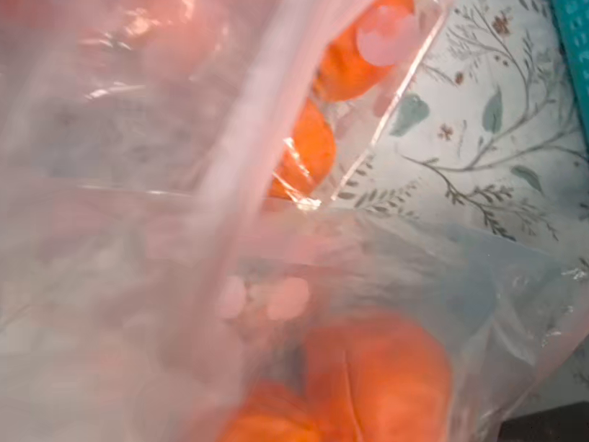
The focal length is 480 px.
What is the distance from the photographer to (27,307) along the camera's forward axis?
0.23 m

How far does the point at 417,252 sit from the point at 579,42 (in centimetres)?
17.2

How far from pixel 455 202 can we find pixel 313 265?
10.5 centimetres

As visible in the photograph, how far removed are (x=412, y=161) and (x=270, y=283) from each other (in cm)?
12.1

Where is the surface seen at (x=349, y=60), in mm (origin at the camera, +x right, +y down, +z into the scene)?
(24, -74, 252)

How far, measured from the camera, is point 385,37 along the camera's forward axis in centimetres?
24.8

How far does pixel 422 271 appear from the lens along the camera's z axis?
0.33 meters

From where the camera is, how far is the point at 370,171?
0.33m

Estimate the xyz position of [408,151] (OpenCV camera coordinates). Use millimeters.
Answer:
(67, -42, 336)

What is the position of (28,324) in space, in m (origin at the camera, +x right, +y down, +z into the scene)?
(-0.140, 0.052, 0.234)

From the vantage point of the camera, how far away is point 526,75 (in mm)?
377

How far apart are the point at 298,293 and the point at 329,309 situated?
2.1 centimetres

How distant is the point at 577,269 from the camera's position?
0.37 meters

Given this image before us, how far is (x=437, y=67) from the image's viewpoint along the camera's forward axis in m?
0.35

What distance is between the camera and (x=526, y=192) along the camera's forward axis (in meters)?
0.36

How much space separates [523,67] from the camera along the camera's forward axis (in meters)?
0.38

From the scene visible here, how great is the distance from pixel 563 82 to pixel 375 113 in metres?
0.14
